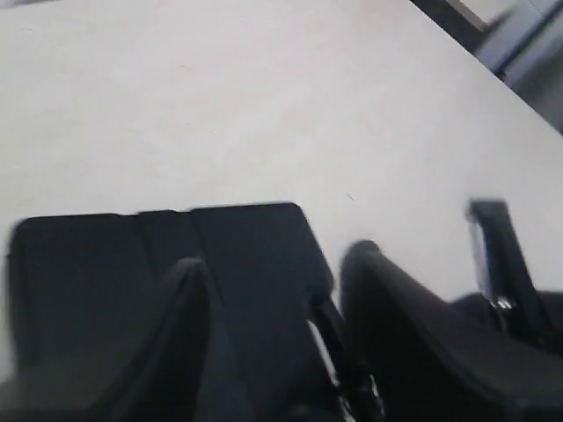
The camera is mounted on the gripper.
- range offset the spot at <377, 171> behind the spot at <176, 189>: 151 mm
- distance camera to the spot at <230, 201>: 396 mm
- farther target (the spot at <511, 307>, the spot at <366, 272>): the spot at <511, 307>
- depth at the spot at <291, 51>: 593 mm
